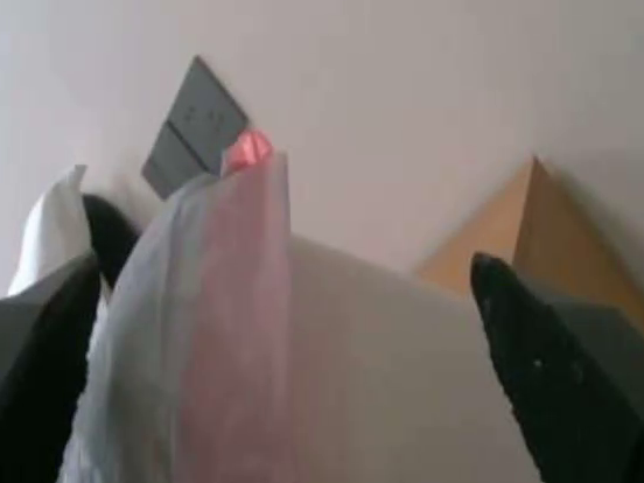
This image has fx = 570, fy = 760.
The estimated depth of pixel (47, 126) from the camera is seventy-nine centimetres.
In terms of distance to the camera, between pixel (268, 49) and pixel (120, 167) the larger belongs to pixel (120, 167).
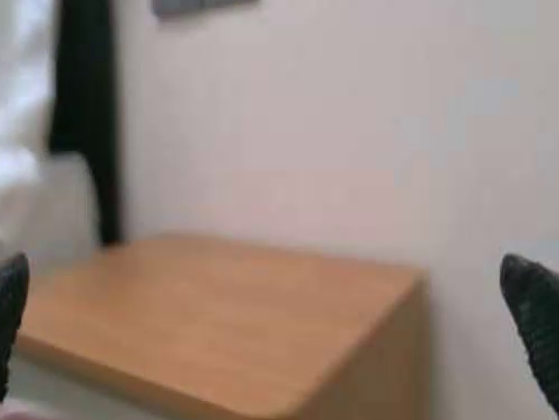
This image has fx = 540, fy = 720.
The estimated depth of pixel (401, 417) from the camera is fifty-seven centimetres.
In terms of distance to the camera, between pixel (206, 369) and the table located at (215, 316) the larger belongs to the table located at (215, 316).
